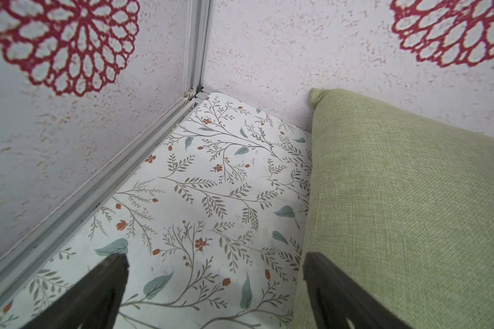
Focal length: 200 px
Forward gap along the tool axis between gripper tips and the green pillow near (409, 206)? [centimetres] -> 7.0 cm
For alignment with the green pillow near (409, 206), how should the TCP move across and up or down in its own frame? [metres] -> right: 0.165 m and down: 0.029 m
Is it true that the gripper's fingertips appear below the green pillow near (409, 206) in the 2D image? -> yes
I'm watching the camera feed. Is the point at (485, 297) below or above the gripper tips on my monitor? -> below
